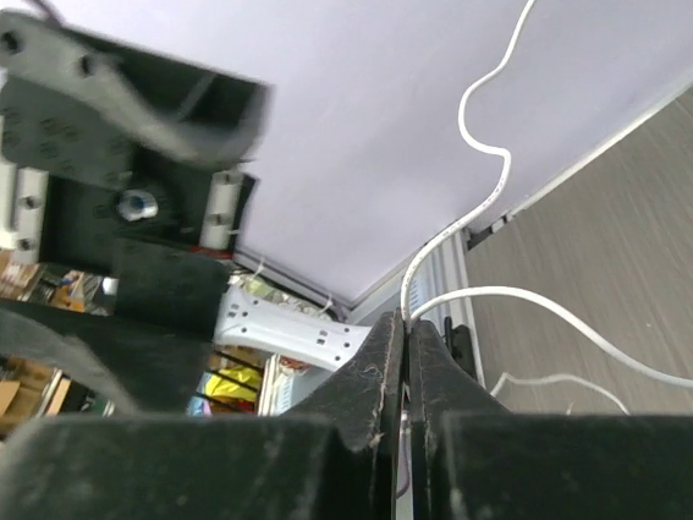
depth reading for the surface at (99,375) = 21.3 cm.
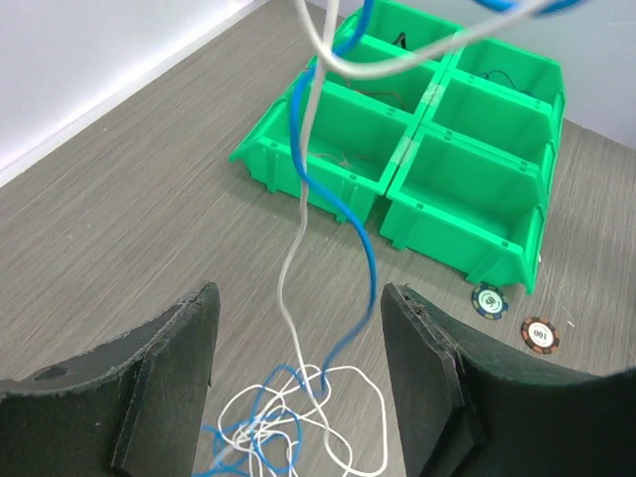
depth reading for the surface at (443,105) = 58.4 cm.
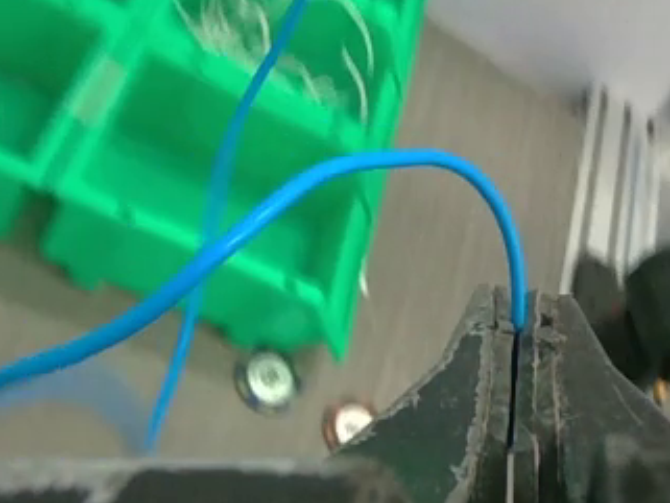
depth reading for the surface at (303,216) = 62.2 cm.
